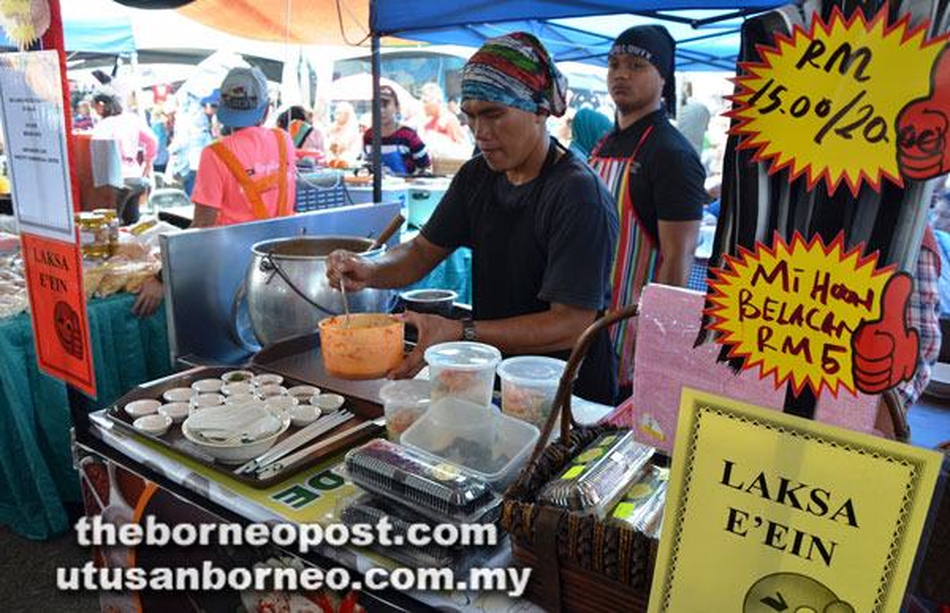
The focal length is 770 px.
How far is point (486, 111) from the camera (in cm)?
162.3
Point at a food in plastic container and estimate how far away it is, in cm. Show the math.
Position in the image: (401, 529)
Opposite edges: (338, 502), (480, 563)
Size in pixels = √((480 - 338)² + (563 - 502)²) = 155 px
True size ≈ 21.5 cm
Depth = focal length · true size / size in pixels = 770 · 21.5 / 155 = 106.8 cm
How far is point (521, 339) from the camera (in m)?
1.579
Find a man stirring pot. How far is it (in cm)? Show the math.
Position in the image: (513, 225)
Opposite edges: (510, 35), (513, 352)
Size in pixels = √((513 - 510)² + (352 - 35)²) = 317 px
True size ≈ 68.4 cm
Depth = focal length · true size / size in pixels = 770 · 68.4 / 317 = 166.1 cm
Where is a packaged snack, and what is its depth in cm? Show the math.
Position in the image: (421, 483)
Opposite edges: (347, 455), (499, 510)
Size in pixels = √((499 - 347)² + (510 - 455)²) = 162 px
True size ≈ 22.7 cm
Depth = focal length · true size / size in pixels = 770 · 22.7 / 162 = 107.9 cm
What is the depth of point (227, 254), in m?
2.116
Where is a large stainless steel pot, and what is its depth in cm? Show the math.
Position in the image: (298, 279)
Opposite edges: (236, 300), (383, 251)
Size in pixels = √((383 - 236)² + (300 - 251)²) = 155 px
True size ≈ 36.3 cm
Depth = focal length · true size / size in pixels = 770 · 36.3 / 155 = 180.3 cm
